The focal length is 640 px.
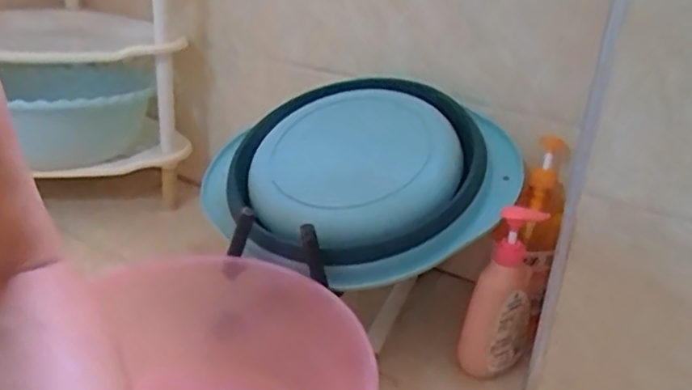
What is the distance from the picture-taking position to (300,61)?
3.401ft

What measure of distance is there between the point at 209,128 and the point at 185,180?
11.1 centimetres

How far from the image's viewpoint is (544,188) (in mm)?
825

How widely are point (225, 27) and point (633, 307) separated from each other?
0.789m

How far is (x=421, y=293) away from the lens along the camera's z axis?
1017 mm

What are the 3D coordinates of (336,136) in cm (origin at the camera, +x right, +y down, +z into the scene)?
(-1.2, -7.6, 82.6)

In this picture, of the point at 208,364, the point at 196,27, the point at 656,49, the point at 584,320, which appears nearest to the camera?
the point at 656,49

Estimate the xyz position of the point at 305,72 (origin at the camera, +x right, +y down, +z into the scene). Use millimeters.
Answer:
(-66, -199, 1039)

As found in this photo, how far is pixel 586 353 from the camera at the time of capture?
72.3 cm

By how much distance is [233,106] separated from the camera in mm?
1157

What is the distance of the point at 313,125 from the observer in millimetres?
828

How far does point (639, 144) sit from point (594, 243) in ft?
0.445

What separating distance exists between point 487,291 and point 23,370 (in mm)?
591

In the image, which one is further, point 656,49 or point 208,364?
point 208,364

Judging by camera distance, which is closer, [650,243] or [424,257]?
[650,243]

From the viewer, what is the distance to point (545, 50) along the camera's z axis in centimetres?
78.1

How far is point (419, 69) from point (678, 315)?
0.490 m

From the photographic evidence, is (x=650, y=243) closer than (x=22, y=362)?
No

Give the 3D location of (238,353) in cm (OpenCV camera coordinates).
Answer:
(-13.2, 19.4, 77.9)

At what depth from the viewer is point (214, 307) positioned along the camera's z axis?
803 mm

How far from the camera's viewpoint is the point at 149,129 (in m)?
1.214

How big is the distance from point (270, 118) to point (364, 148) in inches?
5.43

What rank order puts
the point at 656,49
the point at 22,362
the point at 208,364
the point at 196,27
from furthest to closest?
the point at 196,27
the point at 208,364
the point at 656,49
the point at 22,362
